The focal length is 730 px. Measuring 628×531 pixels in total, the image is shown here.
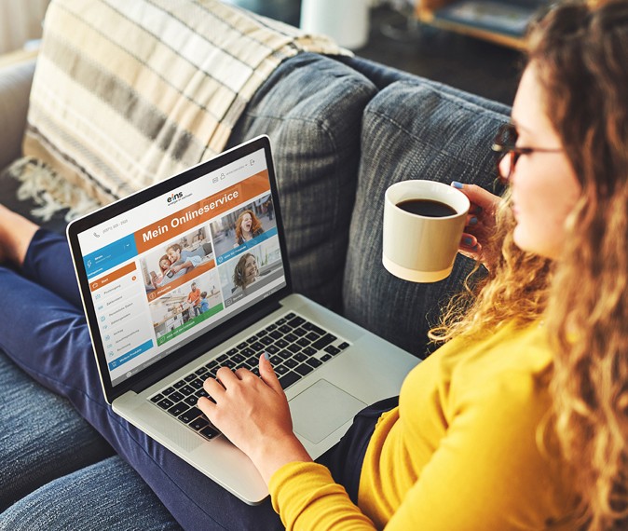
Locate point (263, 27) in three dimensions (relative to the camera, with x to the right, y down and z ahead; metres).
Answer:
(-0.12, -0.54, 1.66)

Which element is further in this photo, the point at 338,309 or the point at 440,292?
the point at 338,309

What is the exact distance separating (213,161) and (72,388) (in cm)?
50

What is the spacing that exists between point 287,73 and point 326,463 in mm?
859

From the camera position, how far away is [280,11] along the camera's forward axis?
3508mm

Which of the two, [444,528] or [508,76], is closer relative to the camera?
[444,528]

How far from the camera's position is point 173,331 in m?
1.18

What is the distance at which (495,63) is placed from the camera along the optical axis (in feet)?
12.2

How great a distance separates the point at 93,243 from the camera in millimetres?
1041

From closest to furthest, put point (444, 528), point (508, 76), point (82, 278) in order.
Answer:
point (444, 528) → point (82, 278) → point (508, 76)

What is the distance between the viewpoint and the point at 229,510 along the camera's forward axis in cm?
104

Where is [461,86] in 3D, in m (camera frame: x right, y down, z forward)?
(0.70, -0.86, 3.48)

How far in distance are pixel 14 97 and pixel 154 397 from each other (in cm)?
127

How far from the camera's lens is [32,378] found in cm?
142

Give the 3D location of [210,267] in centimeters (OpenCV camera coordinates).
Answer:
(-17, 0, 120)

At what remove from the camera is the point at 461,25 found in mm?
3652

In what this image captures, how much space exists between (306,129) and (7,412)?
0.76 meters

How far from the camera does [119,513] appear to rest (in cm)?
114

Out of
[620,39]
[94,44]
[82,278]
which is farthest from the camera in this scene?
[94,44]

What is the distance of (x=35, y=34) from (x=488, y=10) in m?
2.19

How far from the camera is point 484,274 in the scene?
121 centimetres

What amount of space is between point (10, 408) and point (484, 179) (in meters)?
0.95

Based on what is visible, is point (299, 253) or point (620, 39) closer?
point (620, 39)
